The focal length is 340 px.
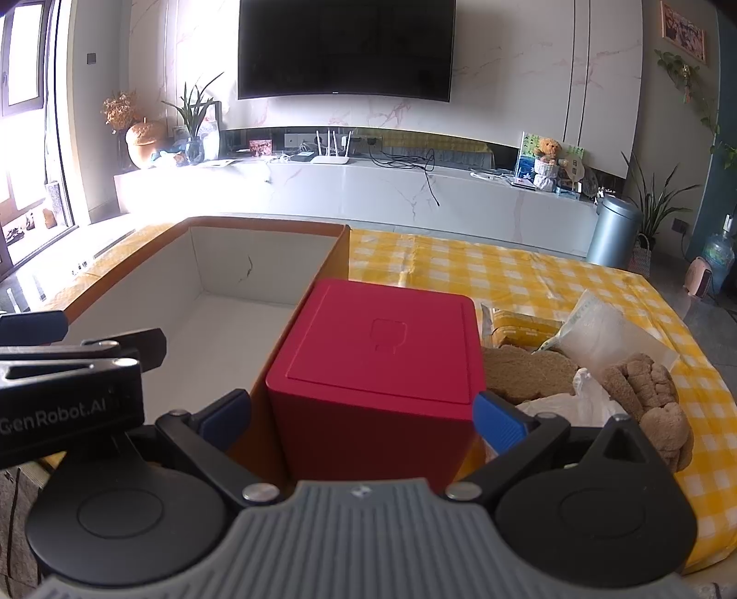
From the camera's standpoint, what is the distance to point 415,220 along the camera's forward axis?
5.398 feet

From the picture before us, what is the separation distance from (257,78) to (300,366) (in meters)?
1.888

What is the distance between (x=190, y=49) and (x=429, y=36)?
140.1 cm

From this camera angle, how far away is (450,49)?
125.1 centimetres

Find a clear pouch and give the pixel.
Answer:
(604, 341)

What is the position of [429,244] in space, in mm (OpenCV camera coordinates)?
(108, -113, 570)

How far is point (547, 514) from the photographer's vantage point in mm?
48

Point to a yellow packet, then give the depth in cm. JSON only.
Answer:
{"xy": [521, 324], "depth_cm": 34.0}

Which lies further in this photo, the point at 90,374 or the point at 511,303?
the point at 511,303

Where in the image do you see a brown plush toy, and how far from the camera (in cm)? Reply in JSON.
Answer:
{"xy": [645, 392], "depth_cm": 21.1}

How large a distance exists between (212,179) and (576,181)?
1963mm

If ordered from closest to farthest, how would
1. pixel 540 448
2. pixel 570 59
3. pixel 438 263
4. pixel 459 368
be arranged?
pixel 540 448 → pixel 459 368 → pixel 438 263 → pixel 570 59

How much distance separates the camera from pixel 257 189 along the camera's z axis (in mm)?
1677

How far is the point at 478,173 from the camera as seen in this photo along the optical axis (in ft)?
5.270

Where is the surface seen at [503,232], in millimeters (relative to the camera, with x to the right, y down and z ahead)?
(691, -392, 1597)

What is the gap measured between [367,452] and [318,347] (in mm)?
63

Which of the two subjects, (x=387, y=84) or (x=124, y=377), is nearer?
(x=124, y=377)

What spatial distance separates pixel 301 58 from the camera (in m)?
1.382

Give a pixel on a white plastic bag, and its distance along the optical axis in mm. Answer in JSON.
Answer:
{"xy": [571, 401], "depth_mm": 210}

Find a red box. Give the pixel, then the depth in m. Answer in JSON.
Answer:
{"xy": [383, 360], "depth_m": 0.180}

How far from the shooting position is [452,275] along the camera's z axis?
1.579ft

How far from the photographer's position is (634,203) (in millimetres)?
1508
